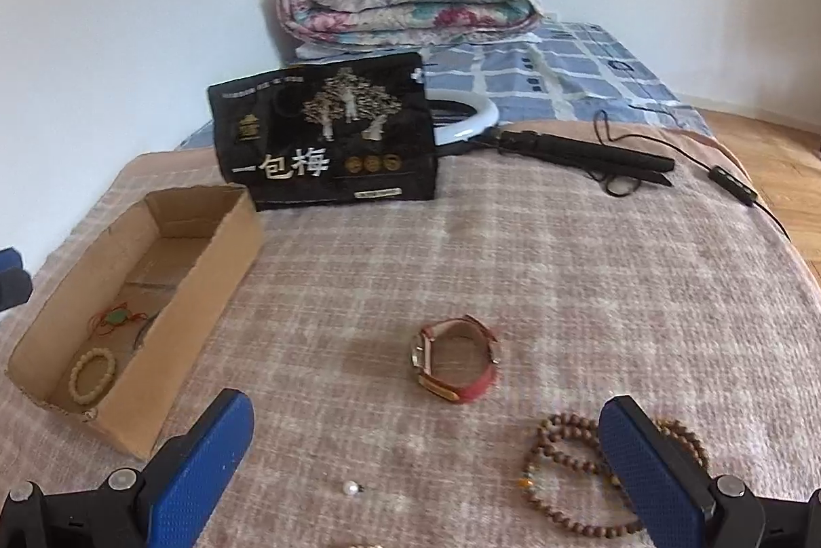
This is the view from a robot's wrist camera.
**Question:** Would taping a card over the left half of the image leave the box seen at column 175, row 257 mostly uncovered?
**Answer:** No.

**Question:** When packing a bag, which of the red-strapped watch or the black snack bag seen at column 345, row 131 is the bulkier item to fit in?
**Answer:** The black snack bag.

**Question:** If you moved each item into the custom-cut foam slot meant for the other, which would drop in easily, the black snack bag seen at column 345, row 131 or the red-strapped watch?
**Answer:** The red-strapped watch.

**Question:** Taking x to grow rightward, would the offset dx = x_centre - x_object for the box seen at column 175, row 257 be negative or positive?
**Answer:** Positive.

